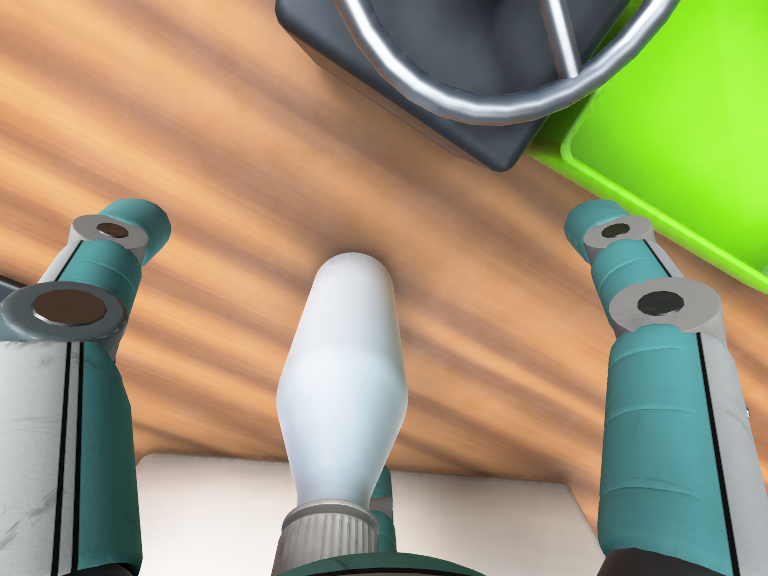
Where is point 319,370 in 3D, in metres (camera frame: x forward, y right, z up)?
(0.125, -0.024, -0.031)

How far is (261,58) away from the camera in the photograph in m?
0.181

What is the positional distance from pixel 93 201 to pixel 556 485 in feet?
1.491

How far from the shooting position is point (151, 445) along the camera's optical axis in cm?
30.5

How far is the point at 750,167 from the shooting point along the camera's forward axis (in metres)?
0.212

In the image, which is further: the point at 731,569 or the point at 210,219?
the point at 210,219

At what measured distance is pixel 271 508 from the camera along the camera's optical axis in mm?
277

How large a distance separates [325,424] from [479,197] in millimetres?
169

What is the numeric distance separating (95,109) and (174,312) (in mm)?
131

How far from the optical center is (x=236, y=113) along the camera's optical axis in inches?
7.55

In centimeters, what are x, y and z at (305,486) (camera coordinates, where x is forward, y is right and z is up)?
(10.2, -2.4, -6.0)

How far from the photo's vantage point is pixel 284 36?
17.7cm

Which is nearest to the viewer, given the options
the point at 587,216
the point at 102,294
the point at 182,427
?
the point at 102,294

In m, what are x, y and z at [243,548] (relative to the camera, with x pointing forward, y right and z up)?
(0.249, -0.104, -0.192)

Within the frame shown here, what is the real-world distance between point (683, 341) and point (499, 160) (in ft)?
0.276

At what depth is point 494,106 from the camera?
0.307 feet

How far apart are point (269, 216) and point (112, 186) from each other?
3.70 inches

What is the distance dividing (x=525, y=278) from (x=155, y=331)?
0.276 meters

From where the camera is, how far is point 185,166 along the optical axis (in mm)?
203

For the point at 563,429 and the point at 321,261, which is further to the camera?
the point at 563,429

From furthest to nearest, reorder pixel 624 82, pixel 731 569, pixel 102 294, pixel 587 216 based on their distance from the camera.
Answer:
pixel 624 82, pixel 587 216, pixel 102 294, pixel 731 569

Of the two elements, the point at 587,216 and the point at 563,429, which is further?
the point at 563,429

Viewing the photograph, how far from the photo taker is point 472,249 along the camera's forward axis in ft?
0.766
